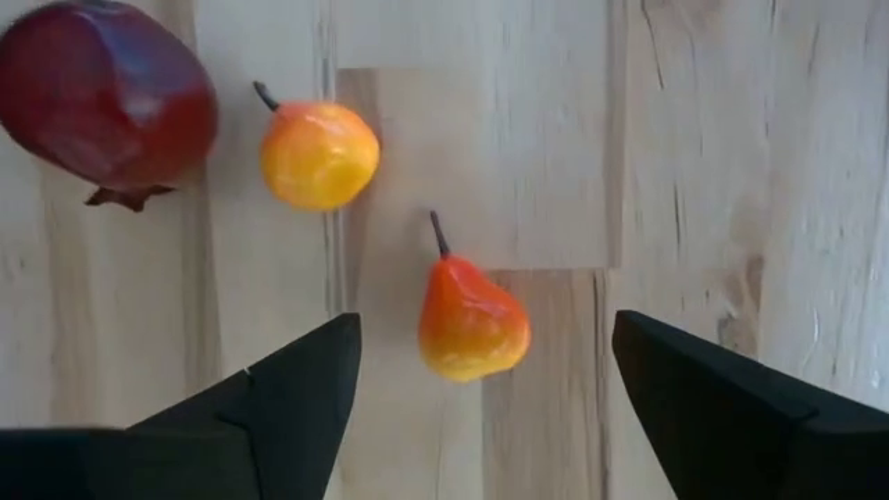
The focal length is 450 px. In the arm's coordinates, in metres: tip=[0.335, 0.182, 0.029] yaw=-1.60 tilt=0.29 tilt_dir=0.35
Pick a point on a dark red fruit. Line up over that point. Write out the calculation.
Dark red fruit: at (104, 92)
Where the gripper would land: (497, 316)
Offset right in the image ≈ -0.089 m
Offset up in the image ≈ 0.054 m
Image right, in the arm's axes = (cos(yaw), sin(yaw)) = (cos(-1.60), sin(-1.60)) = (-0.029, -1.000)
Image up, in the arm's axes = (-sin(yaw), cos(yaw)) = (1.000, -0.029)
Move = offset right × image right + offset up × image up = -0.089 × (-0.029, -1.000) + 0.054 × (1.000, -0.029) = (0.057, 0.087) m
Goal = tip + move = (0.335, 0.182) + (0.057, 0.087) = (0.392, 0.269) m
Distance to move = √(0.057² + 0.087²) = 0.104 m
Already lined up (within 0.02 m)? 0.104 ≥ 0.02, so no
